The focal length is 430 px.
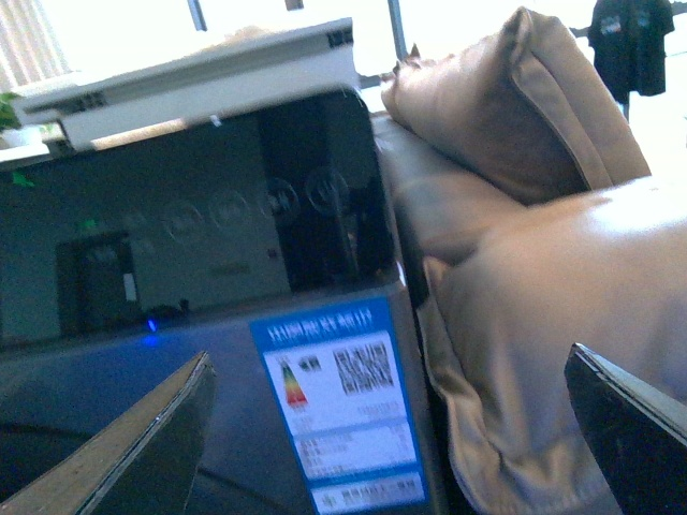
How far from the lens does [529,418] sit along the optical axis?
0.241 metres

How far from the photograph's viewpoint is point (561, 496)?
226 millimetres

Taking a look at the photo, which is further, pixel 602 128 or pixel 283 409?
pixel 602 128

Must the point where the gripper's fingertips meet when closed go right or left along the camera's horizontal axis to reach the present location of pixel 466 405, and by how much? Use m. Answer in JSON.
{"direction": "right", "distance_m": 0.063}

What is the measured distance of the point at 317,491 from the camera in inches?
10.07

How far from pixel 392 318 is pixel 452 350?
4.30 inches

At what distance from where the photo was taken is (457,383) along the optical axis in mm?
269

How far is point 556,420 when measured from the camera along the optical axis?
23.7 centimetres

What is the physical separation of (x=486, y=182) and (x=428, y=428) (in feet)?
1.505

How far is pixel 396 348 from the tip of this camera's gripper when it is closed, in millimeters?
124

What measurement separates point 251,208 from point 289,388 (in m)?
0.099

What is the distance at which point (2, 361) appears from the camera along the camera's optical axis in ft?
0.789

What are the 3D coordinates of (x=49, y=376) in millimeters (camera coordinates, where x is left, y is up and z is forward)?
(167, -64, 240)

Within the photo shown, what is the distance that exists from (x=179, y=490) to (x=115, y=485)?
0.023 m

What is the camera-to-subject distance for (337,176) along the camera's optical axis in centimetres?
21.4

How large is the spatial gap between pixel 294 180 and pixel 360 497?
7.46 inches

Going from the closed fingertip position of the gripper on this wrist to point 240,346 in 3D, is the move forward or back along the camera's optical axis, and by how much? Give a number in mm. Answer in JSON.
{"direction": "forward", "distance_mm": 124}

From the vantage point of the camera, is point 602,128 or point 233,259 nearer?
point 233,259

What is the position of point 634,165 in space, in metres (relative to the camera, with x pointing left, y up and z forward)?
(-0.332, 0.111, 0.483)

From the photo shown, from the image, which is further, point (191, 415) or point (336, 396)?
point (336, 396)

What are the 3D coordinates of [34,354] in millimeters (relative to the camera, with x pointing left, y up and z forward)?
(174, -52, 238)

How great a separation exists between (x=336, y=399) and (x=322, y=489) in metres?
0.066

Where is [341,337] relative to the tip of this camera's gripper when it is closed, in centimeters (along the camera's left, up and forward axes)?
(0.9, -1.6, 11.9)

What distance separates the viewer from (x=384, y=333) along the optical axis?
8.57 inches

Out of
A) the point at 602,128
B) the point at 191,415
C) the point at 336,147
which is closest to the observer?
the point at 191,415

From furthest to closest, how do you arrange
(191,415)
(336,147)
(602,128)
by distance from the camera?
(602,128)
(336,147)
(191,415)

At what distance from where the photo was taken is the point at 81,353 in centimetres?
23.4
